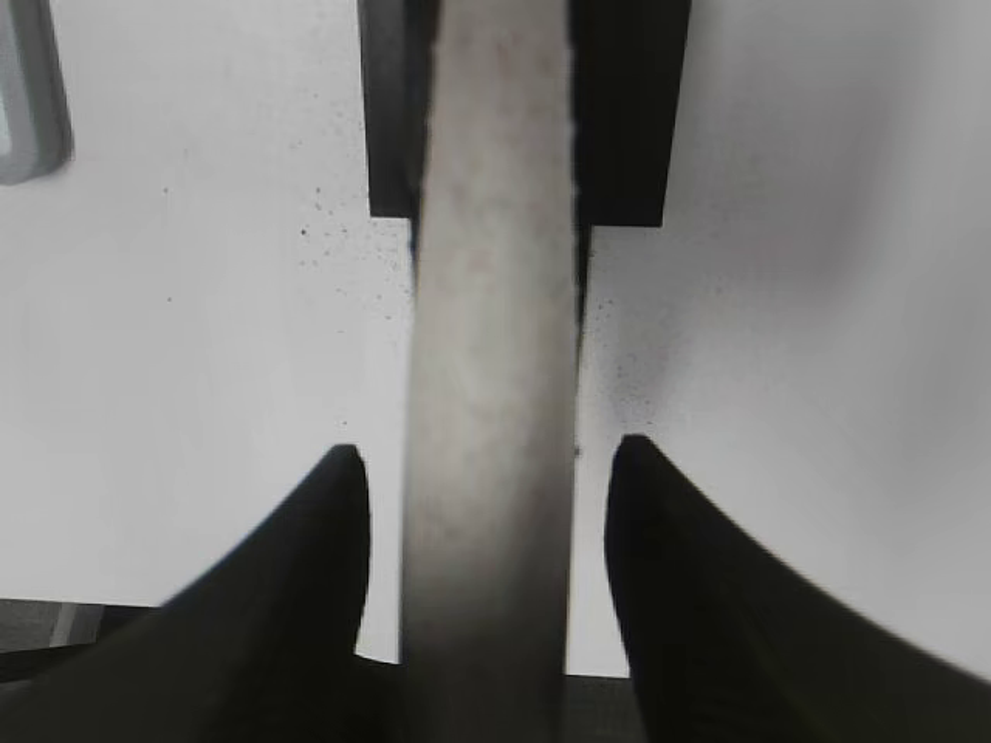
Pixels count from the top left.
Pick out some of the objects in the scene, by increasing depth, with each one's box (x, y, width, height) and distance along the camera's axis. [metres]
black rectangular object: [358, 0, 333, 226], 0.181 m
gray metal object: [0, 0, 71, 184], 0.196 m

